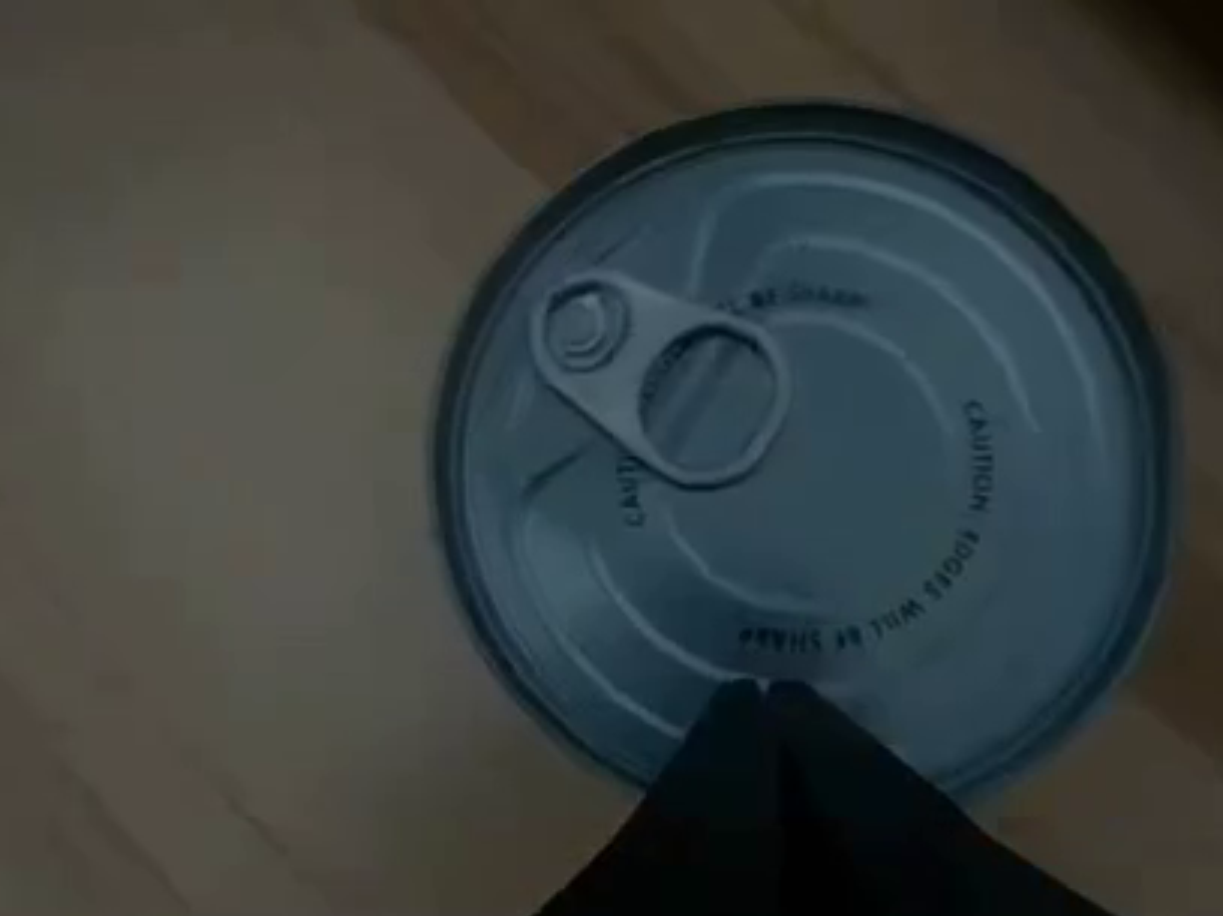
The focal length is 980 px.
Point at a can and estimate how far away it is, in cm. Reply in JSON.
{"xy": [812, 451], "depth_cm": 11.4}
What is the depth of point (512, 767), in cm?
13.2
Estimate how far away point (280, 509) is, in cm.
13.7
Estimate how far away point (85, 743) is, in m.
0.13
